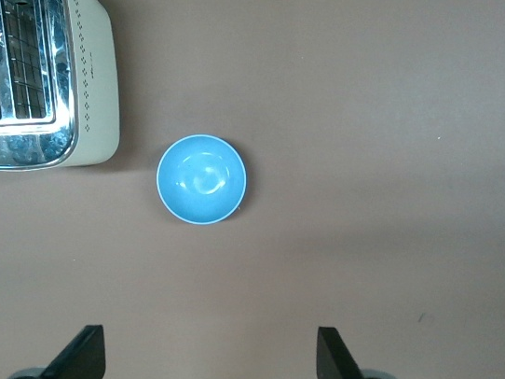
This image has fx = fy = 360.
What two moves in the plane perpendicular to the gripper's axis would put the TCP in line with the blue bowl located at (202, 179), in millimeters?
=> 39 millimeters to the left, then 77 millimeters up
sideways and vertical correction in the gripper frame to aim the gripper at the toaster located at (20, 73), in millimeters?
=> 238 millimeters to the left, then 201 millimeters up
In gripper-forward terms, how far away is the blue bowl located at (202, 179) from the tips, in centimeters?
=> about 42.6 centimeters
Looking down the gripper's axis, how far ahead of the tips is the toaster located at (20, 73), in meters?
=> about 0.273 meters
